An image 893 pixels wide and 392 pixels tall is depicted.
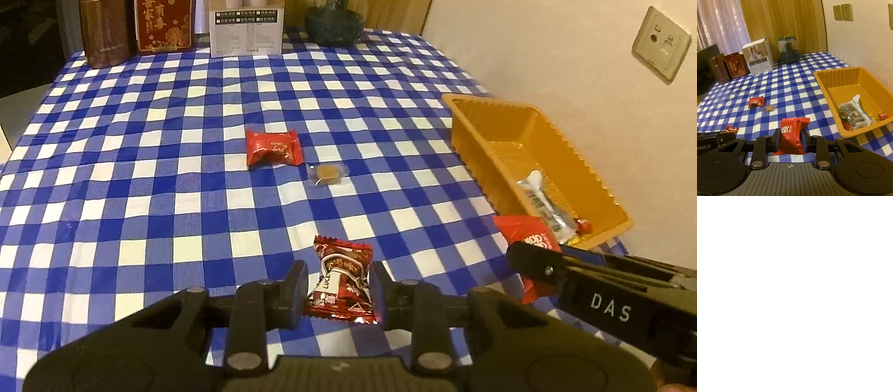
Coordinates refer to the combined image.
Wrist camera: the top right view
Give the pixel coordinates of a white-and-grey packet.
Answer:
(854, 113)

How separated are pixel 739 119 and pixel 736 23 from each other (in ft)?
4.781

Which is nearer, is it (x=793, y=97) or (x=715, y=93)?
(x=793, y=97)

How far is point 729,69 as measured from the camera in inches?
24.28

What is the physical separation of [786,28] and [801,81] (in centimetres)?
41.0

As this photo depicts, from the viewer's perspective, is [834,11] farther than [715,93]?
No

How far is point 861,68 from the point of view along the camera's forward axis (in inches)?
14.93

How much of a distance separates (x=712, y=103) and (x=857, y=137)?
2.123 feet

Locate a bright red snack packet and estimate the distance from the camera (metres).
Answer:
(793, 134), 0.130 metres

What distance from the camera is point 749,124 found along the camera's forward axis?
33.9cm

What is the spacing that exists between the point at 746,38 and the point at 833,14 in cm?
122.3

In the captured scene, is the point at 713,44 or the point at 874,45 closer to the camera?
the point at 874,45

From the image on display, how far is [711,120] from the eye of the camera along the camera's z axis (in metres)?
0.371

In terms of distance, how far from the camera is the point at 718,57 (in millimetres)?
552

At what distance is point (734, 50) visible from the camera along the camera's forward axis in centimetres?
137.2

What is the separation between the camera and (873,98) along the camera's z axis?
1.060 ft

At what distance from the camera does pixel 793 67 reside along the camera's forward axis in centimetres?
61.5

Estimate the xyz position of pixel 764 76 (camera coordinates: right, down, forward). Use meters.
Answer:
(-0.169, -0.122, 0.598)

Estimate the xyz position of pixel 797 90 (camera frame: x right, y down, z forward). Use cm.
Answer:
(1.0, -3.1, 44.0)
